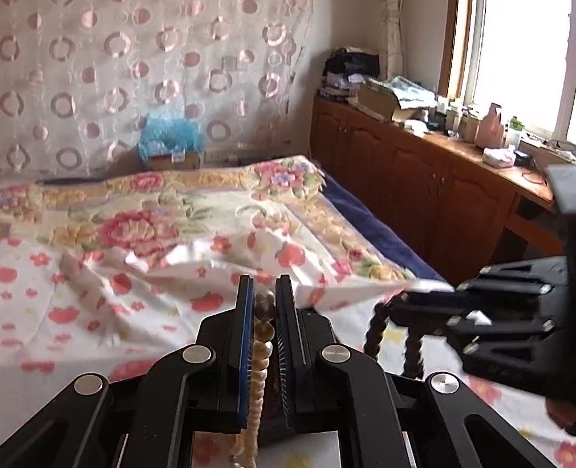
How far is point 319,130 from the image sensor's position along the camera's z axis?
226.7cm

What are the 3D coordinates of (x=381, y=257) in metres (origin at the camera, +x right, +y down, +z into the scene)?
(0.292, 0.078, 1.070)

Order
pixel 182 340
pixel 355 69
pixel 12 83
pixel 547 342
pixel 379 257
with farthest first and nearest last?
pixel 355 69 > pixel 12 83 > pixel 379 257 > pixel 182 340 > pixel 547 342

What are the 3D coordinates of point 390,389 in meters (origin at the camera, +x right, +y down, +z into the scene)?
(0.024, 0.037, 0.075)

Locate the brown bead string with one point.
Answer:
[412, 355]

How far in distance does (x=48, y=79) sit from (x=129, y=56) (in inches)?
18.72

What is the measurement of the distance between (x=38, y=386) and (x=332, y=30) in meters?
2.362

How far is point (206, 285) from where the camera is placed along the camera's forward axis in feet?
2.765

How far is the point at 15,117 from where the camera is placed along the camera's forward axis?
1.410m

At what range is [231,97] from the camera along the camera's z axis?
77.48 inches

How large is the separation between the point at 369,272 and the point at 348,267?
66 mm

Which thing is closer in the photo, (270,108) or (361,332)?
(361,332)

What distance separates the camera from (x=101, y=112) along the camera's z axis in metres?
1.660

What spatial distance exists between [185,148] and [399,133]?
1173 mm

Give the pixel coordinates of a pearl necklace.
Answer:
[257, 386]

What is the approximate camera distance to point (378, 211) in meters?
1.893

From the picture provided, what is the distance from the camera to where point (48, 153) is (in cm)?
161.1

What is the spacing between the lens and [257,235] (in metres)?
0.968

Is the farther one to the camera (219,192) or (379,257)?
(219,192)
